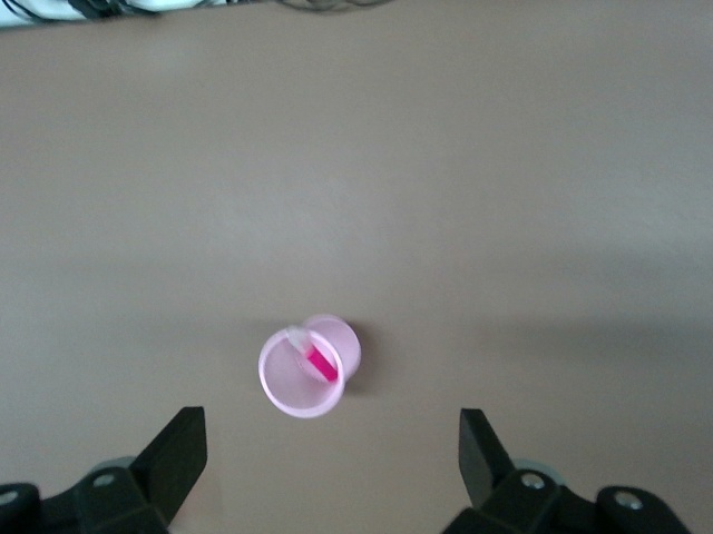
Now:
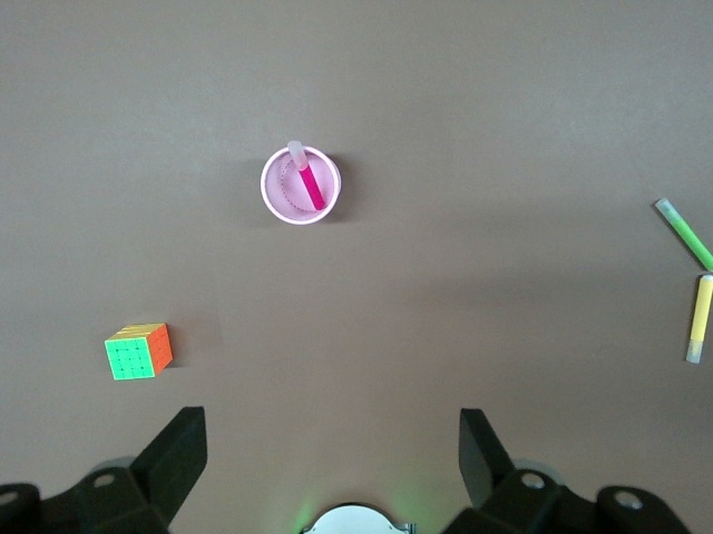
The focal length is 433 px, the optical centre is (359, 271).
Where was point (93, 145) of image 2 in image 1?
[118, 293]
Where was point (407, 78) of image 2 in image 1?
[438, 247]
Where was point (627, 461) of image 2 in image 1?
out of view
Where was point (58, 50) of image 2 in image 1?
[101, 206]
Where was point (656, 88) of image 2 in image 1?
out of view
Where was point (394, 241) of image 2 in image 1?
[417, 426]
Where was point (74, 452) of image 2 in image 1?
out of view
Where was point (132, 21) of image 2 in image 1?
[166, 182]
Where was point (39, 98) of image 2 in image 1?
[79, 248]
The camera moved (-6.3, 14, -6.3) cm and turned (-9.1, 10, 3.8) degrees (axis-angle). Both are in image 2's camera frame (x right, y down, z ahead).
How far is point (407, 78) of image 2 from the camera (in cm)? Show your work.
In image 1: (438, 247)
Lens distortion: small
Without the rotation = (438, 247) rotated by (9.1, -10, -3.8) degrees = (358, 175)
Shift in y = 175 - 78 = 97 px
Pixels from centre = 175 - 271 = -96 px
Depth = (focal length × move down - pixels from centre × move ahead) / shift = (433 × 14 - (-96) × (-6.3)) / 97 = (6062 - 604.8) / 97 = 5457.2 / 97 = 56.3 cm
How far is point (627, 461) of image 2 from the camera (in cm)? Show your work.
In image 1: out of view, so can't triangulate
Depth by eye ≈ 67.2 cm
